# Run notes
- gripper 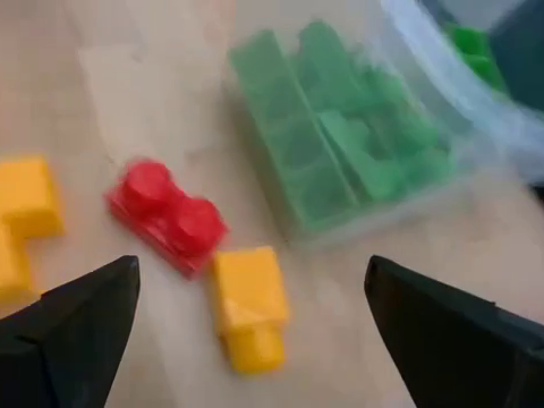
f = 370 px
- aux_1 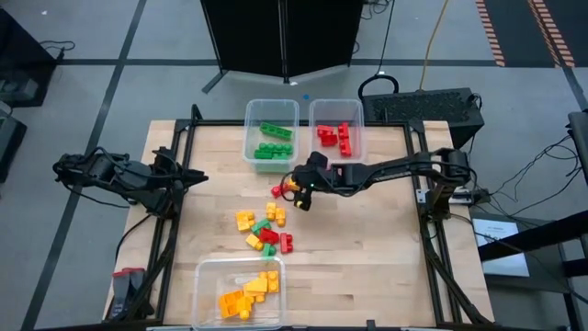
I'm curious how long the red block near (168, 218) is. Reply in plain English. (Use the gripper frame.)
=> I'd put the red block near (168, 218) at 5.5 cm.
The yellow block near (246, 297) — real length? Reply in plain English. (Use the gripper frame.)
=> 5.6 cm end to end.
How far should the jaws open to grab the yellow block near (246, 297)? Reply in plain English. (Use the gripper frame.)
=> Around 3.5 cm across.
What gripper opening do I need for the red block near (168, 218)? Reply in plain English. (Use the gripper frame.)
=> Probably around 3.3 cm.
